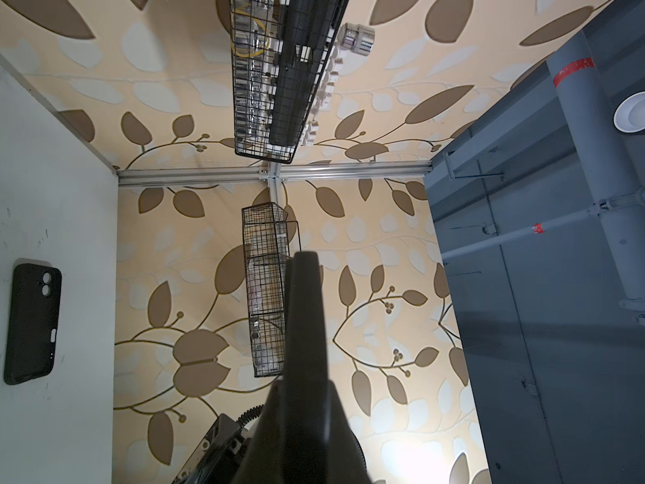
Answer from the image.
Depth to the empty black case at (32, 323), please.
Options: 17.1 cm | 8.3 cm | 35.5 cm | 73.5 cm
35.5 cm

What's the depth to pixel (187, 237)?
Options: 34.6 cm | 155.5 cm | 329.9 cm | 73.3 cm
73.3 cm

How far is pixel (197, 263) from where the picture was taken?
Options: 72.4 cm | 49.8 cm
72.4 cm

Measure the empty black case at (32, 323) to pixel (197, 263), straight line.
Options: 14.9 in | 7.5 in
14.9 in

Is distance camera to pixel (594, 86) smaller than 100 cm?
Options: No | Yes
No

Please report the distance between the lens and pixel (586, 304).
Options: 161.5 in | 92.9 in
92.9 in

